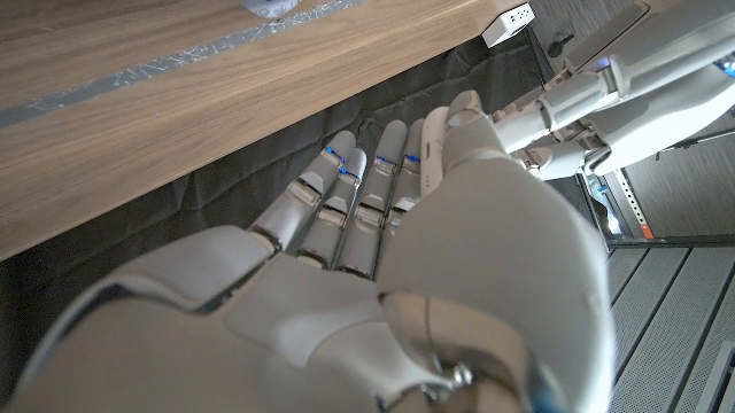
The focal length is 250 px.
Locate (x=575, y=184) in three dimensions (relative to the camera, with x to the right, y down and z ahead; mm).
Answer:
(781, -111, 978)

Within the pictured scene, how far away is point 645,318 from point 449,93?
1.806 meters

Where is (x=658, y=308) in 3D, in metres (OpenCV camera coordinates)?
(1.695, 0.507, 1.509)

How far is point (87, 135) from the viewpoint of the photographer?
26.8cm

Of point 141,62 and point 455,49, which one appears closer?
point 141,62

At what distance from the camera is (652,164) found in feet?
5.541

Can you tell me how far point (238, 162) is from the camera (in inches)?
19.78

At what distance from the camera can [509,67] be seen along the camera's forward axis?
86.6 centimetres

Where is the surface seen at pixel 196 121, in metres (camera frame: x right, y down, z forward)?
(-0.240, -0.120, 0.349)

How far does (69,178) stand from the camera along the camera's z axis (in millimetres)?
305

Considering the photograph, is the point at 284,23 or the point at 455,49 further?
the point at 455,49

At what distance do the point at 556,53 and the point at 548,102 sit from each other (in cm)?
218.5

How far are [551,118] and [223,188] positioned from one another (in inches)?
20.54

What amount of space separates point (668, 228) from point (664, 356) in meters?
0.883

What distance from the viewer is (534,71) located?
0.922m

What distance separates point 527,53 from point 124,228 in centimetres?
122.5

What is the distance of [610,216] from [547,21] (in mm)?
1402

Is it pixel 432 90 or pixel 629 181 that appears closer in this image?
pixel 432 90

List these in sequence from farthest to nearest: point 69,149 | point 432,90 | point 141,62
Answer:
point 432,90
point 69,149
point 141,62

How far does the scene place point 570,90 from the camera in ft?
0.421

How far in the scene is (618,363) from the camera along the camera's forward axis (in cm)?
139.0

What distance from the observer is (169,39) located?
23.0 centimetres

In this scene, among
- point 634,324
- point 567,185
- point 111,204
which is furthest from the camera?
point 634,324
